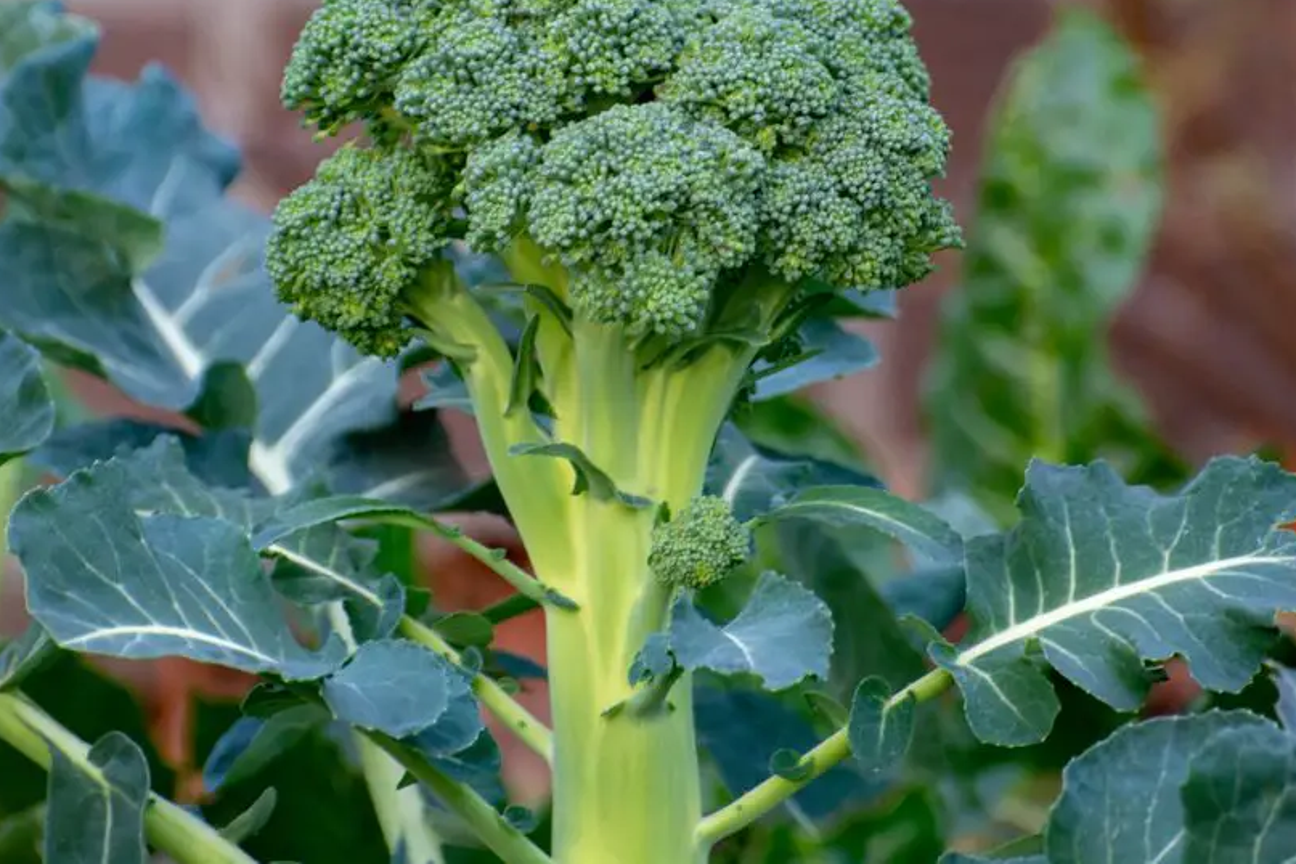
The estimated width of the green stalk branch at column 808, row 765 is 6 mm.
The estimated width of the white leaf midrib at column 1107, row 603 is 3 mm.
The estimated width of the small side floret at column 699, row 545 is 20 mm.
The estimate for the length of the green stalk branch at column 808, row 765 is 62 mm.
